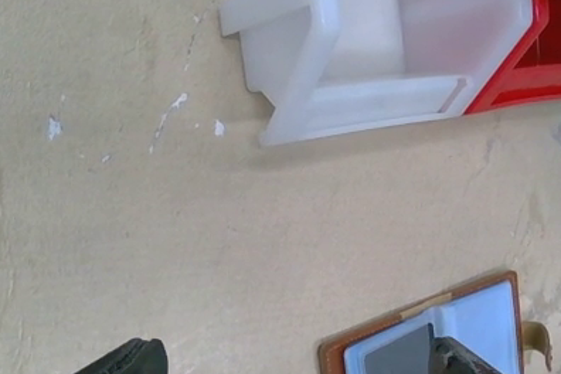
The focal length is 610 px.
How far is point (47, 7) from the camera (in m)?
0.23
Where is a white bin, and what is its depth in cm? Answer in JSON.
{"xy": [377, 9], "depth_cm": 32.1}
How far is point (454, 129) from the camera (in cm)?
36.6
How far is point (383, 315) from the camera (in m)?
0.35
